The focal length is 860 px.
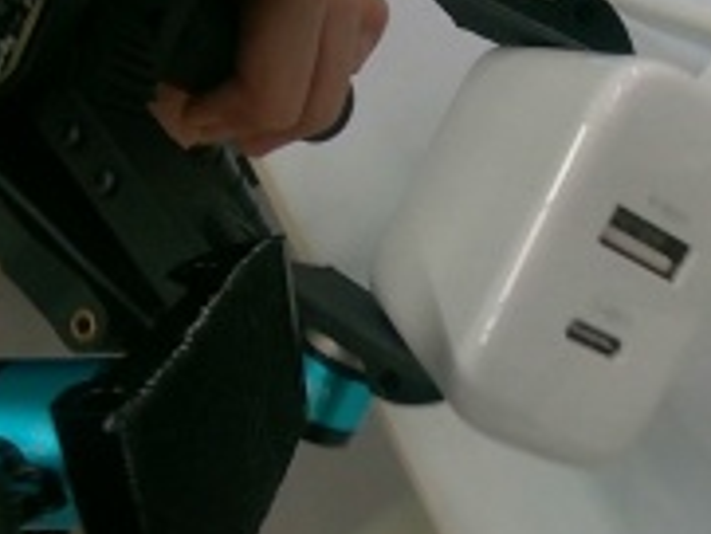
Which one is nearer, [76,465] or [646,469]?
[76,465]

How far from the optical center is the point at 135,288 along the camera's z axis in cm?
15.8

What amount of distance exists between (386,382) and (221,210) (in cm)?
4.8

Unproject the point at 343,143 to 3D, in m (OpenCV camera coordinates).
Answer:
(-0.004, -0.058, 0.421)

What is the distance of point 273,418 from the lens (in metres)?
0.11

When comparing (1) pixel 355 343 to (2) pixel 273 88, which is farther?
(2) pixel 273 88

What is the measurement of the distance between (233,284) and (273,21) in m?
0.13

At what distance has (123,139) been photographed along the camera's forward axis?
0.16 meters

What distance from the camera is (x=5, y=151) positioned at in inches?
6.59

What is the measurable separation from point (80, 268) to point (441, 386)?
0.07 m

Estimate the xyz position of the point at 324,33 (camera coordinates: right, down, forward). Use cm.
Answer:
(-0.7, -5.8, 22.4)

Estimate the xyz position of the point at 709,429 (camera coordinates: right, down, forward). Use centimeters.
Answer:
(9.3, 4.3, 21.2)

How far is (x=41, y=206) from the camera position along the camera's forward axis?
0.16 m

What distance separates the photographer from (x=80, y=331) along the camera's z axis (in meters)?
0.16

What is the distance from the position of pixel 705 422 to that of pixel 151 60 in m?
0.16

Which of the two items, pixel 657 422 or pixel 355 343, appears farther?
pixel 657 422

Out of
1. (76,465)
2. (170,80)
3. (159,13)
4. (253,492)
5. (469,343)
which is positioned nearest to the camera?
(76,465)

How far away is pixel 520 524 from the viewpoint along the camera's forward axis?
0.778 ft

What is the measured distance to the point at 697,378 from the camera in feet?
0.73

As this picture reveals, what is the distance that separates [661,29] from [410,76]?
0.443ft

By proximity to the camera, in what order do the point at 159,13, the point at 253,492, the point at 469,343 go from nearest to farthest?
the point at 253,492
the point at 469,343
the point at 159,13

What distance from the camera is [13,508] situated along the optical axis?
0.07 metres
